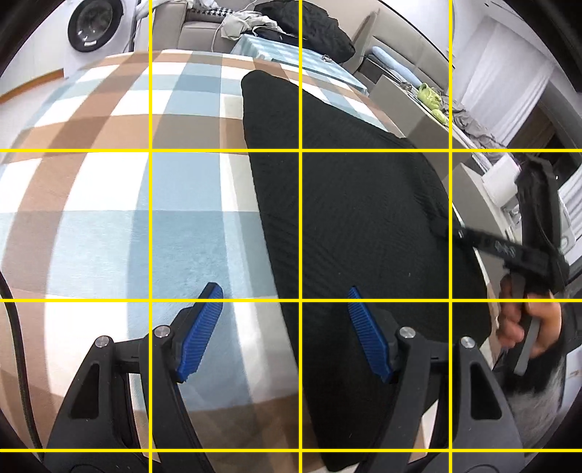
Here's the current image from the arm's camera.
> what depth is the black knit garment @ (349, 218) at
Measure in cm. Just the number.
18.5
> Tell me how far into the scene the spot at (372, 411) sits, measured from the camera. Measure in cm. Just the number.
11.2
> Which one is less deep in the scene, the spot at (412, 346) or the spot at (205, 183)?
spot at (412, 346)
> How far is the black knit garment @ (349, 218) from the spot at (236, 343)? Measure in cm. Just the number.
13.2
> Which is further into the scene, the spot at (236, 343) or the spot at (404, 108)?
spot at (404, 108)
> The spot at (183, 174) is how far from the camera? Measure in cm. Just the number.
19.1
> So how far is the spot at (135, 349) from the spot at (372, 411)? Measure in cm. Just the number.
15.2
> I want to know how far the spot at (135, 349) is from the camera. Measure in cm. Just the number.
6.2
